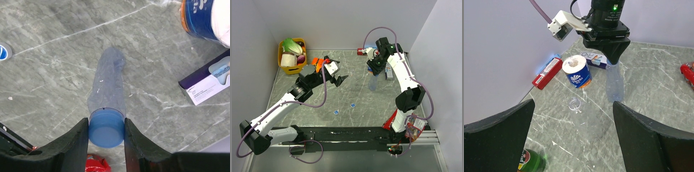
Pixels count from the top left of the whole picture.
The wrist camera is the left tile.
Q1. Work out how far the round blue cap at (x=106, y=133) is from the camera's viewpoint. Answer in centimeters. Return JSON.
A1. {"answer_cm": 13.7}

Q2. Sideways distance, fingertips to the round blue cap at (x=106, y=133) (centimeters)? Return JSON. Use signs: + is right.
A2. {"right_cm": 0.1}

